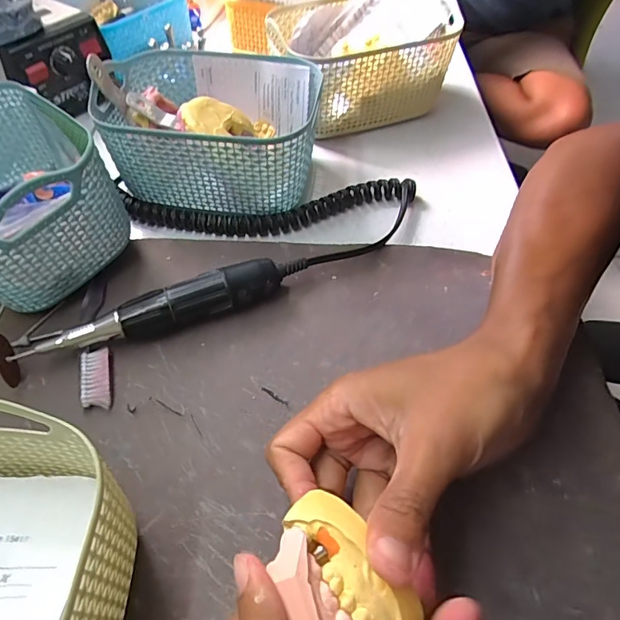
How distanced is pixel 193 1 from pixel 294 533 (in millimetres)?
631

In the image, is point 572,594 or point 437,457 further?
point 572,594

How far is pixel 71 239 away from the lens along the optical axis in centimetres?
27.4

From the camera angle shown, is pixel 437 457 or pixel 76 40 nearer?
pixel 437 457

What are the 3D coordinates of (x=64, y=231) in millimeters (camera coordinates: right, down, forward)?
(-151, -48, 266)

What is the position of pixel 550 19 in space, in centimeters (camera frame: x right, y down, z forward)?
(55.2, -67.1, 106.0)

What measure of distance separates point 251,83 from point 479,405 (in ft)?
1.056

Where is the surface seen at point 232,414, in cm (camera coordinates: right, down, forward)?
(-4.7, 6.1, 27.0)

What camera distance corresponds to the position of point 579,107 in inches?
37.35

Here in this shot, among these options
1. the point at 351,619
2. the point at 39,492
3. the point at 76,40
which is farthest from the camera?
the point at 76,40

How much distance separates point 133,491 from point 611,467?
0.257m

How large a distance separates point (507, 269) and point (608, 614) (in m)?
0.168

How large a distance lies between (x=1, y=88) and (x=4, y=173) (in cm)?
7.0

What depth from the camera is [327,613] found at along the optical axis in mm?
160

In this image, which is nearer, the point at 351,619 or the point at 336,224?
the point at 351,619

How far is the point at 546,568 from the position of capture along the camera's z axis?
234 mm

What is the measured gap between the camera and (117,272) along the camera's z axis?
326 mm

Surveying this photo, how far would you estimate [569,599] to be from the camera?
22.7cm

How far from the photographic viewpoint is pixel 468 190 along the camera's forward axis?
0.471 meters

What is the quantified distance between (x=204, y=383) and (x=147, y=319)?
0.054 metres

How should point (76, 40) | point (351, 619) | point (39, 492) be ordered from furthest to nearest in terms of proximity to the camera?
point (76, 40), point (39, 492), point (351, 619)

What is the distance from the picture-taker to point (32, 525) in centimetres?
20.1

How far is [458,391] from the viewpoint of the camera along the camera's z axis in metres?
0.202
